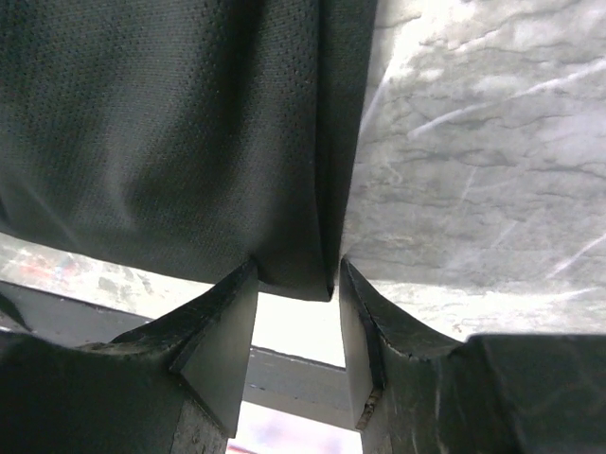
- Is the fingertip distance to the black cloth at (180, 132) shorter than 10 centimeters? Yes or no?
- Yes
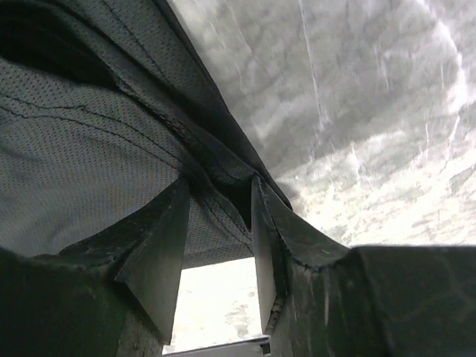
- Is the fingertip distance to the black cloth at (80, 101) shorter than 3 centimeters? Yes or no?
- No
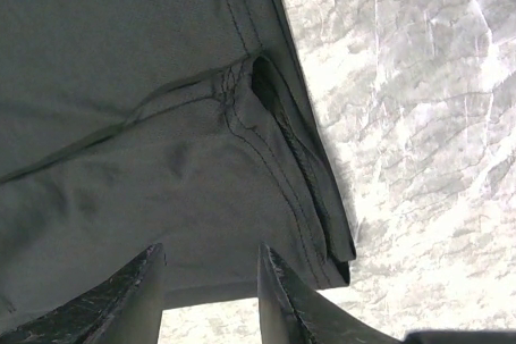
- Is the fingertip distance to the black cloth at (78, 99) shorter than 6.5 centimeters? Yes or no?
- No
